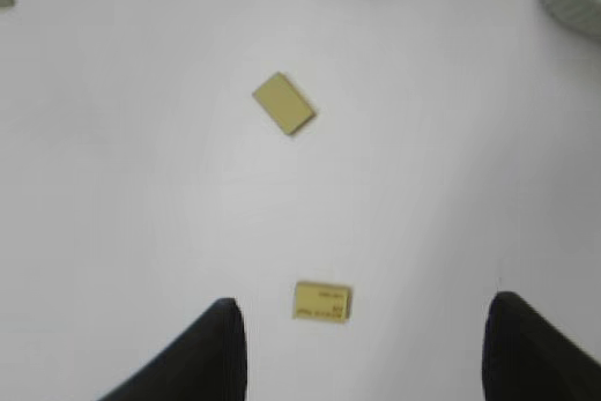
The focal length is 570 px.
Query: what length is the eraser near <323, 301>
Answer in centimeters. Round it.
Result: 3 centimetres
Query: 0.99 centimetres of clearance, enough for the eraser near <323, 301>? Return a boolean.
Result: false
